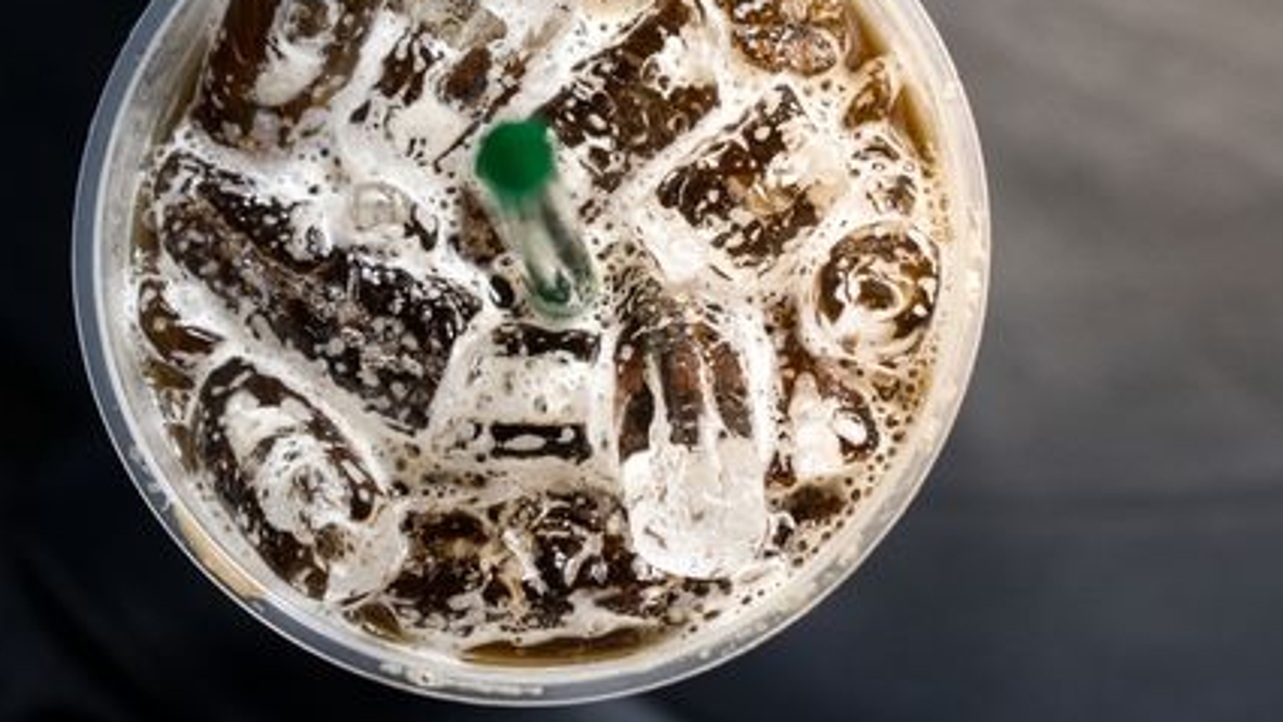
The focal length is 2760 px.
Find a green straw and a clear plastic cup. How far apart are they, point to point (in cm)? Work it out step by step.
Green straw: pixel (535, 215), depth ≈ 27.9 cm
Clear plastic cup: pixel (164, 89), depth ≈ 31.4 cm
Offset across the image ≈ 4.7 cm
Depth offset = 31.4 − 27.9 = 3.5 cm
Straight-line distance = √(offset across the image² + depth offset²) = √(4.7² + 3.5²) = 5.9 cm
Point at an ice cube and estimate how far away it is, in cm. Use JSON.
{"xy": [315, 291], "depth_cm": 30.3}
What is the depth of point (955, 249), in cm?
31.2
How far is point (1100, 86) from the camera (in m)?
0.338
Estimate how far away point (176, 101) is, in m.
0.315
